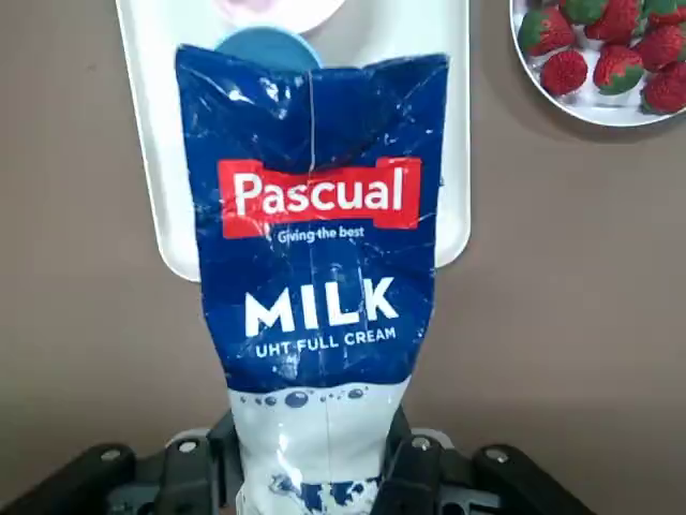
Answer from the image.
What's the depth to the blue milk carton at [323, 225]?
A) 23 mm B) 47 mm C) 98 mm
C
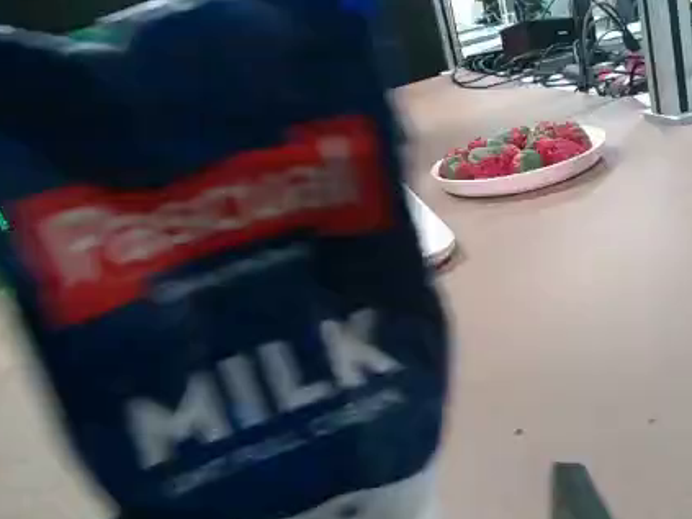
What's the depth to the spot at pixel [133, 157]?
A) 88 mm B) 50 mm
A
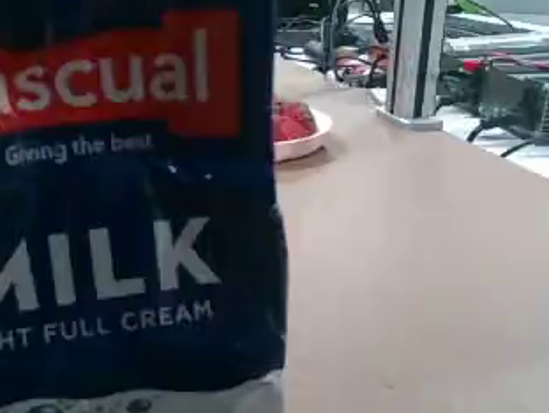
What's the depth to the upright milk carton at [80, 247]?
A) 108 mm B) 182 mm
A
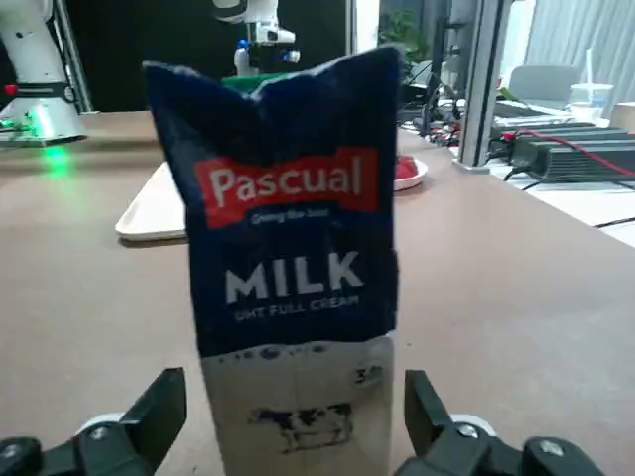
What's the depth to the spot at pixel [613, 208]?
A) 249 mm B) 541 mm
B
